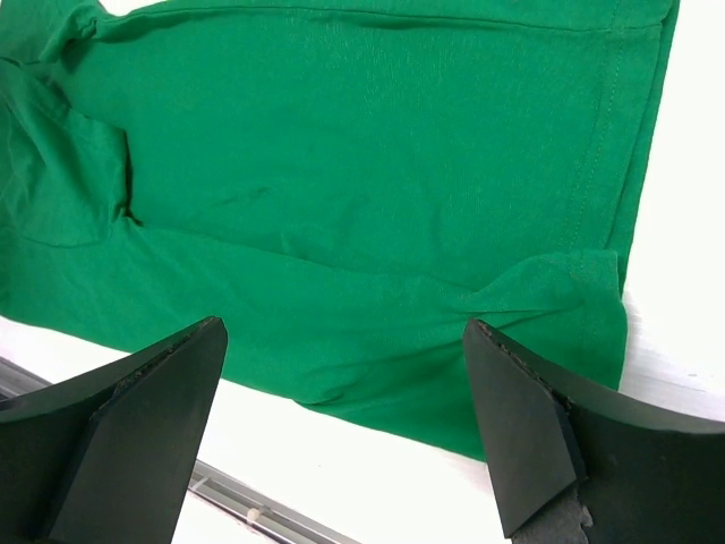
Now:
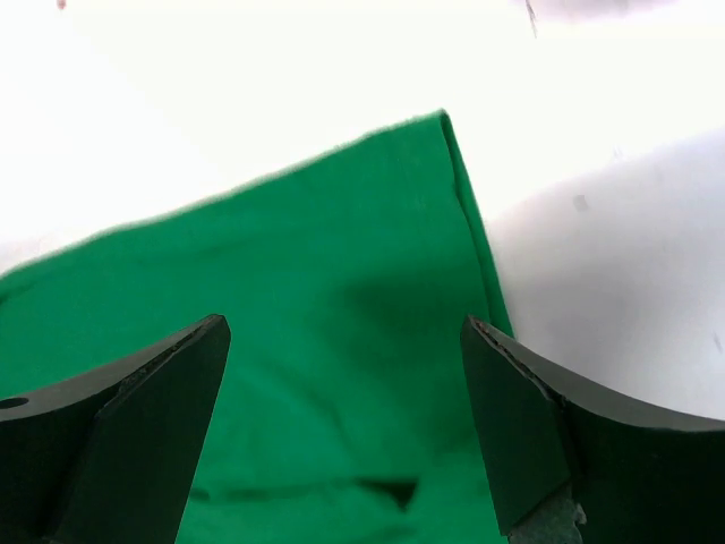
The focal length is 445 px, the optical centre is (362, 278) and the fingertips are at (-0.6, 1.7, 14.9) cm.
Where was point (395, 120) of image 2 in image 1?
out of view
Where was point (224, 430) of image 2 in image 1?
[329, 191]
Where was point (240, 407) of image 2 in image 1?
[356, 175]
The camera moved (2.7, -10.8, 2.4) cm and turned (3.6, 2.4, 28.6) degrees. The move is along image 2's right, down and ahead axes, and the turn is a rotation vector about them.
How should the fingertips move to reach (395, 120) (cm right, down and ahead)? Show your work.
Match in image 1: out of view, so can't triangulate
Depth ≈ 18.5 cm
Right of the camera = (x - centre x) × depth / focal length = (395 - 362) × 18.5 / 445 = 1.4 cm
Down from the camera = (y - centre y) × depth / focal length = (120 - 278) × 18.5 / 445 = -6.6 cm
Offset = (right, down, depth) - fingertips = (1.4, -6.6, 18.5) - (-0.6, 1.7, 14.9) = (2.0, -8.3, 3.6) cm
If I closed now, would that point be between the fingertips? no
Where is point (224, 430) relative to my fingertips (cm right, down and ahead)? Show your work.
Match in image 1: (329, 191)
Lens distortion: small
Corrected for the turn = (329, 191) rotated by (-3.6, -2.4, -28.6) degrees = (281, 249)
Parallax in y = 249 - 430 = -181 px
Pixels from centre = 249 - 278 = -29 px
Depth = (focal length × move down - pixels from centre × move ahead) / parallax = (445 × (-10.8) - (-29) × 2.4) / (-181) = (-4806 - (-69.6)) / (-181) = -4736.4 / (-181) = 26.2 cm
Right of the camera = (x - centre x) × depth / focal length = (224 - 362) × 26.2 / 445 = -8.1 cm
Down from the camera = (y - centre y) × depth / focal length = (430 - 278) × 26.2 / 445 = 8.9 cm
Offset = (right, down, depth) - fingertips = (-8.1, 8.9, 26.2) - (-0.6, 1.7, 14.9) = (-7.5, 7.2, 11.3) cm
If I closed now, would that point be between the fingertips? no
